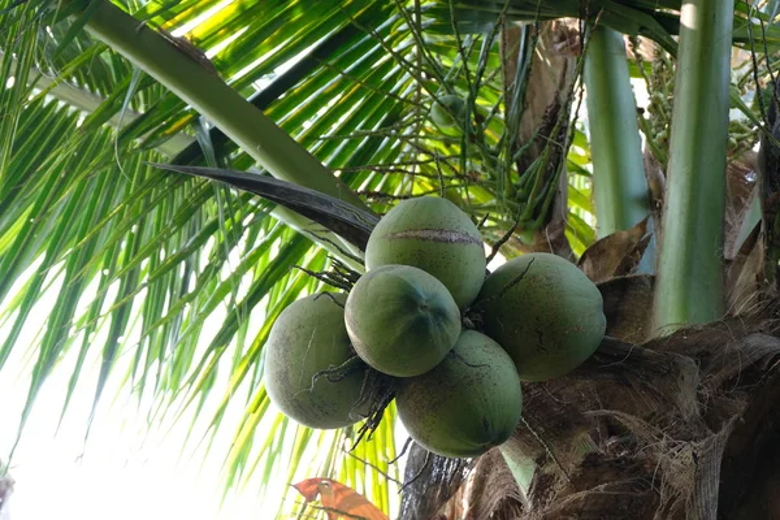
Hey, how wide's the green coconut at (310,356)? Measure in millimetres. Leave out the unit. 161
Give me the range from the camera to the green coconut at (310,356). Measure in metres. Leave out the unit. 2.203
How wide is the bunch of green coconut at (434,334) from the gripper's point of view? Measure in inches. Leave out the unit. 21.4
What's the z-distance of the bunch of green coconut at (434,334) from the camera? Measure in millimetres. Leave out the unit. 2066
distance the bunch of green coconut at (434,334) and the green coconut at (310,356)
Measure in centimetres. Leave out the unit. 24.2
